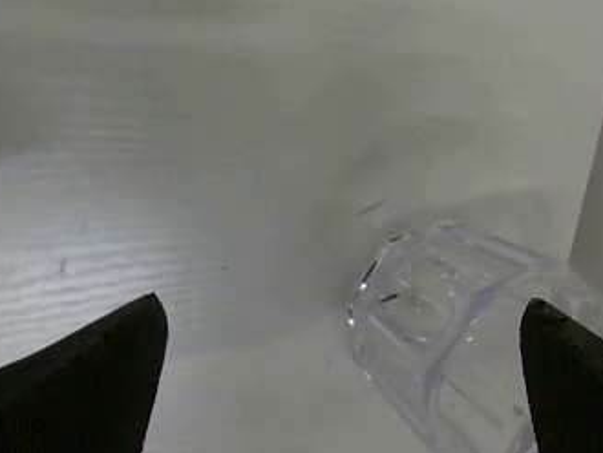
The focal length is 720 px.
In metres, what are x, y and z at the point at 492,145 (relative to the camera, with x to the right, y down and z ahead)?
(0.070, -0.030, 0.259)

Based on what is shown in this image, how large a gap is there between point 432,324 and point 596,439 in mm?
124

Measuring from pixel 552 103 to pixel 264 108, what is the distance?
0.398ft

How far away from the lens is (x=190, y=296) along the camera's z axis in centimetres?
21.9

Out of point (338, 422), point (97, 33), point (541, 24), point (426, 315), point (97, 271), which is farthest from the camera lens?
point (338, 422)

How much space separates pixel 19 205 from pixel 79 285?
0.03 m

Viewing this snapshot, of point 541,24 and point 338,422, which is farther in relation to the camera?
point 338,422

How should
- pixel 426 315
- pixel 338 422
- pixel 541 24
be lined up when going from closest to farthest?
pixel 426 315
pixel 541 24
pixel 338 422

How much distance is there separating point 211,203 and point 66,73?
0.05 meters

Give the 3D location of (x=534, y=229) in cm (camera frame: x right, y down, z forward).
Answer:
(9.6, 0.1, 28.7)

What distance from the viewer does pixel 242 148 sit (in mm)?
210

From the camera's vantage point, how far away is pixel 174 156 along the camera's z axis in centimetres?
20.1

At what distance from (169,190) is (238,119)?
2.8 centimetres

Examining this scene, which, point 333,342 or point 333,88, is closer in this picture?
point 333,88

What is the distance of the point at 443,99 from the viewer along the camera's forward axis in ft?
0.79

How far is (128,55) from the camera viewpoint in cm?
18.6

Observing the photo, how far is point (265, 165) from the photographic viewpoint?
0.22m

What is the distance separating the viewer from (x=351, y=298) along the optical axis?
0.826 ft

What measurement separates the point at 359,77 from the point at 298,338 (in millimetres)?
90

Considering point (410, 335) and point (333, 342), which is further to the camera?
point (333, 342)

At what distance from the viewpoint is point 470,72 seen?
24.2 centimetres

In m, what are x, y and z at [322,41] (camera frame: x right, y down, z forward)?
(0.006, -0.054, 0.211)

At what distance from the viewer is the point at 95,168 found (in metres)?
0.19
